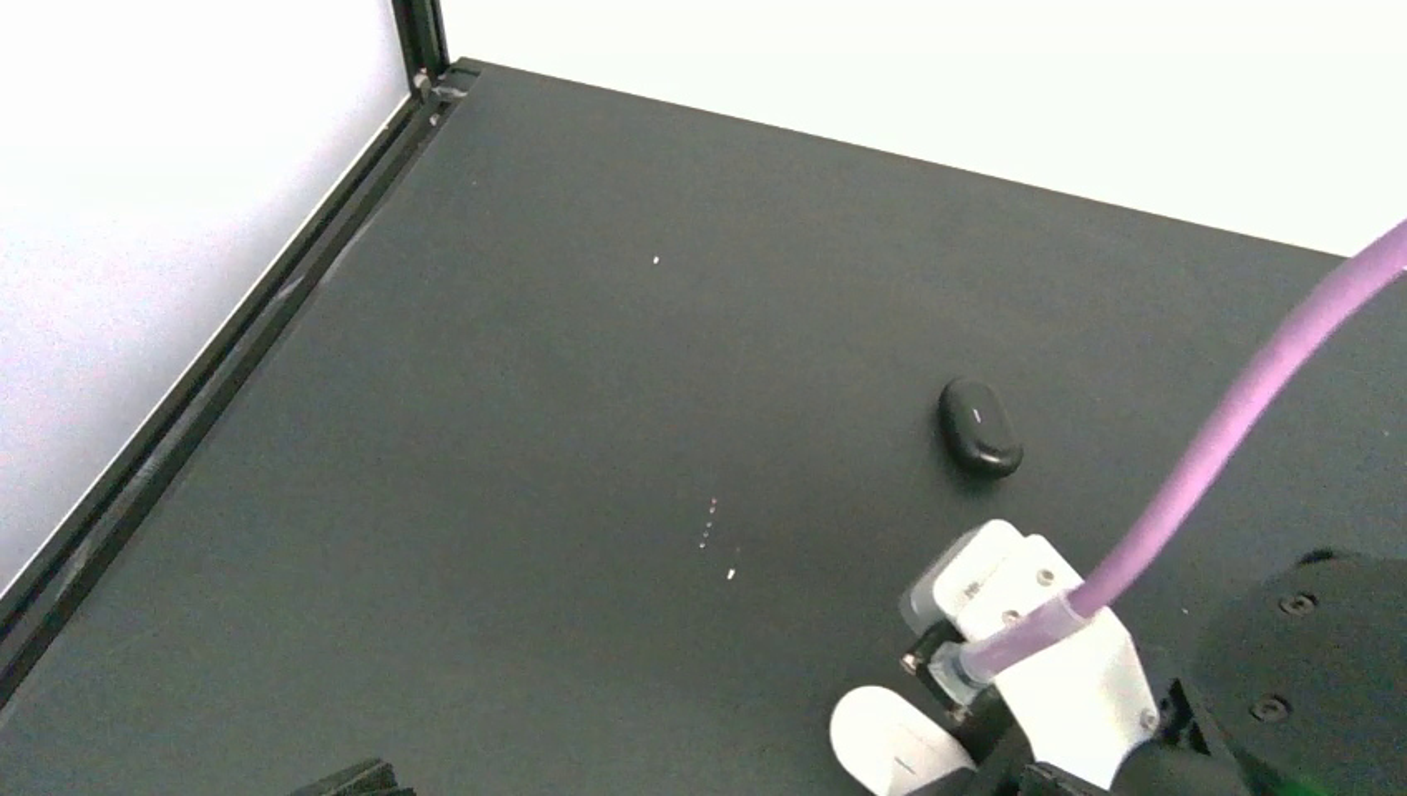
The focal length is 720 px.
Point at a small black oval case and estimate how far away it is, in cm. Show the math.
Location: (974, 423)
Endpoints: (952, 381), (1000, 476)
Size in the image = √((1000 - 952)² + (476 - 381)²) = 106 px
Actual size ≈ 6.1 cm
Distance = focal length · actual size / size in the image = 720 · 6.1 / 106 = 41.4 cm
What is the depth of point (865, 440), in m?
0.419
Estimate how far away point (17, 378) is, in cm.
32.7
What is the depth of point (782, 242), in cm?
51.4
